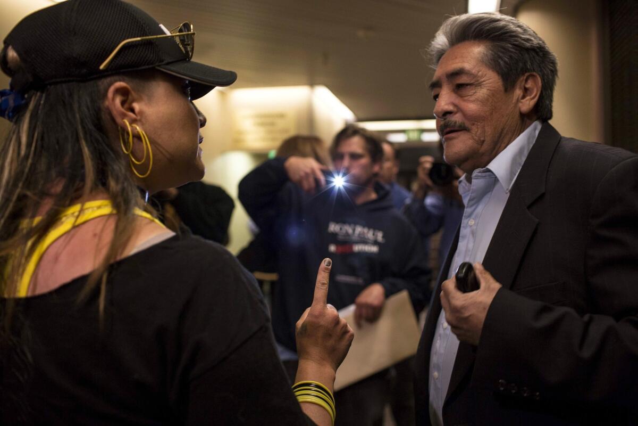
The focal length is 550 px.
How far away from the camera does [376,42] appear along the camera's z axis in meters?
2.14

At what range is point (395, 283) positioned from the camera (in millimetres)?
2223

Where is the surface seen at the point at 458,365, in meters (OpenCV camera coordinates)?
(0.29, 0.31, 1.12)

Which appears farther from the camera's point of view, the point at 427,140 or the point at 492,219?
the point at 427,140

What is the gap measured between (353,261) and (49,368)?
1.58 metres

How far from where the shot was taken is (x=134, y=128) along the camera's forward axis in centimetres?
76

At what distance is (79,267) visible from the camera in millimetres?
653

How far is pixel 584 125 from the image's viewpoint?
1969 mm

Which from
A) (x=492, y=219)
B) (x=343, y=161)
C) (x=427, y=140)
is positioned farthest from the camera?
(x=427, y=140)

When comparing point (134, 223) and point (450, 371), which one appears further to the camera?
point (450, 371)

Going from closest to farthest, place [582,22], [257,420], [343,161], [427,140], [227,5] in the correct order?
[257,420]
[227,5]
[582,22]
[343,161]
[427,140]

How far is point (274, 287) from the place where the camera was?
2178mm

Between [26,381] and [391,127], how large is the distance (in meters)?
2.60

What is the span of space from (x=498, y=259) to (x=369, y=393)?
3.33 ft

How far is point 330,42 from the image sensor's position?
2010 mm

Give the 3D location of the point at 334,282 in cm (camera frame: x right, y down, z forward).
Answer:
(6, 27, 212)

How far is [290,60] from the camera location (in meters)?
1.75

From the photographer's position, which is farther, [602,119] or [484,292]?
[602,119]

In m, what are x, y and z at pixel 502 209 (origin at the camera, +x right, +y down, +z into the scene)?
(0.42, -0.01, 1.25)

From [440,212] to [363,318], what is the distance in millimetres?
1137

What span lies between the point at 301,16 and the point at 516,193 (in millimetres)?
1014

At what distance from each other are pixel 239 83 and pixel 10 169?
866 mm

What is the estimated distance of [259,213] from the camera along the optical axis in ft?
7.26
